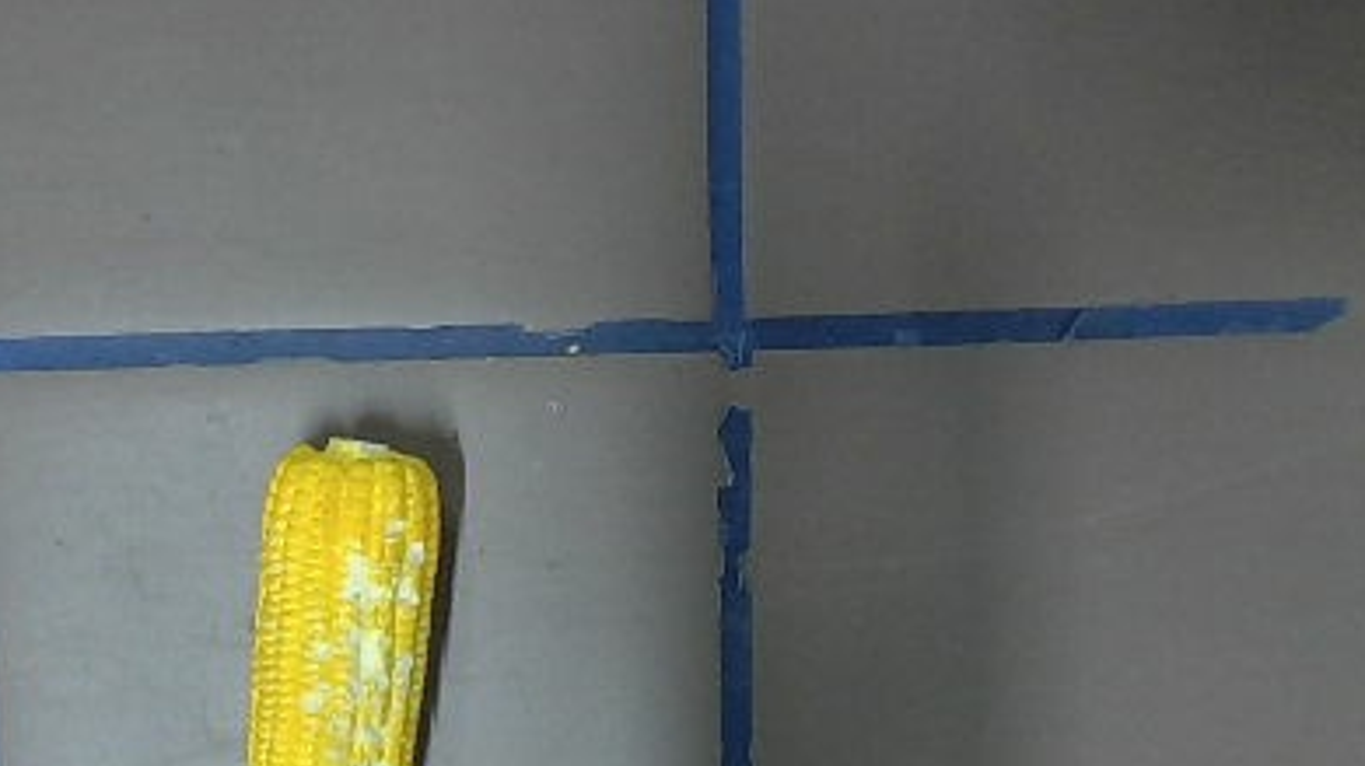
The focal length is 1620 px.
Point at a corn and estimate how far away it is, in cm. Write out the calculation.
Pixel: (351, 519)
Edge pixels: (249, 730), (413, 744)
Size in the image = sqrt((413 - 249)^2 + (744 - 730)^2) = 165 px
True size ≈ 4.8 cm
Distance = focal length * true size / size in the image = 1620 * 4.8 / 165 = 47.1 cm
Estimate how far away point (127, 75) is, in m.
0.477
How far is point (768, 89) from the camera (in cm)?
47.8
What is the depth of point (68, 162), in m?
0.482
